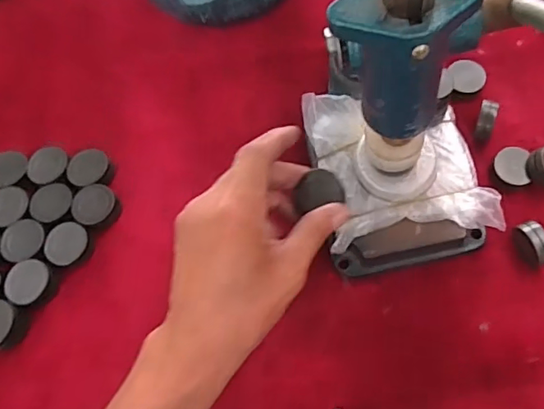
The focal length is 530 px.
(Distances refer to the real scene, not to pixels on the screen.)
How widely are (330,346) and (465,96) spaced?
0.231 metres

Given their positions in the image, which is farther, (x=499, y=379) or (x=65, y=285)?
(x=65, y=285)

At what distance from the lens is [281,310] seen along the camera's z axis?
0.316 meters

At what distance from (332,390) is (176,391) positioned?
0.122 meters

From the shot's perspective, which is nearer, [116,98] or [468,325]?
[468,325]

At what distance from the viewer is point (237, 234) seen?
0.294m

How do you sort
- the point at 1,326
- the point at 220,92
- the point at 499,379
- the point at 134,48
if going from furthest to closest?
the point at 134,48 > the point at 220,92 > the point at 1,326 > the point at 499,379

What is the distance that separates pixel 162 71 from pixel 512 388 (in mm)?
384

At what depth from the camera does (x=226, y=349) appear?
0.300m

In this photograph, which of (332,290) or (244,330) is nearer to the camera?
(244,330)

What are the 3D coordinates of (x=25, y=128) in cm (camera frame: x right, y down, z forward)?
(-21.2, -6.8, 48.6)

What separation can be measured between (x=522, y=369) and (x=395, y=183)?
154mm

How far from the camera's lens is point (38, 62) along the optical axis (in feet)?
1.699

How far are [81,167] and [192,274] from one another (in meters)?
0.190

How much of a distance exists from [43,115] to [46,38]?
94mm

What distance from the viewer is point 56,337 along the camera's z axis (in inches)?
16.17

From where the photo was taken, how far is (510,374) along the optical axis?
355 millimetres

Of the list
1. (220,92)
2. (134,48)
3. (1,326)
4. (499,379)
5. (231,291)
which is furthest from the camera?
(134,48)

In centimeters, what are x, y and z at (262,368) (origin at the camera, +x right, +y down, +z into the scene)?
(-0.4, 11.0, 37.2)

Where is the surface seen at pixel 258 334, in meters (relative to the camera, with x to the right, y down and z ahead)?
(-0.006, 0.072, 0.308)

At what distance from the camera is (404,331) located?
0.375m

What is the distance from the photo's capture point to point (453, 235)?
36.5 cm

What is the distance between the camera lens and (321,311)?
0.379 metres
